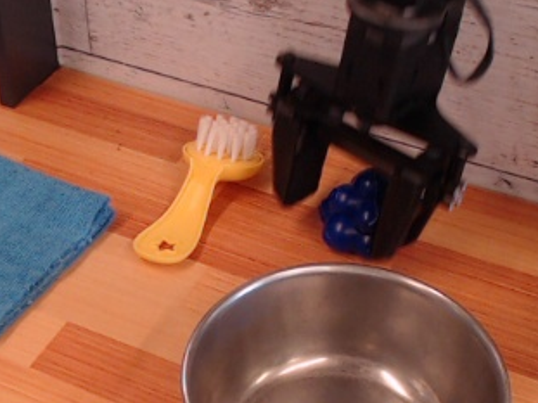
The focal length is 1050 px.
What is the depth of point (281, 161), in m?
0.487
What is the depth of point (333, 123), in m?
0.470
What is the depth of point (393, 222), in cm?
45.8
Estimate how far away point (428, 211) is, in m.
0.472
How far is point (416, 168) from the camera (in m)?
0.443
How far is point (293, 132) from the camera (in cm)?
47.4
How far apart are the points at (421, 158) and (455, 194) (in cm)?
2.1
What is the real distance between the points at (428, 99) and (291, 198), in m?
0.081
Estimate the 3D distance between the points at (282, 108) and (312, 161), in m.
0.038
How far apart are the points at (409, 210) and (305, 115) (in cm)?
6.6
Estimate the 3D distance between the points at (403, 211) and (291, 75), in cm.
8.3
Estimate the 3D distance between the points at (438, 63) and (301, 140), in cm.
7.0
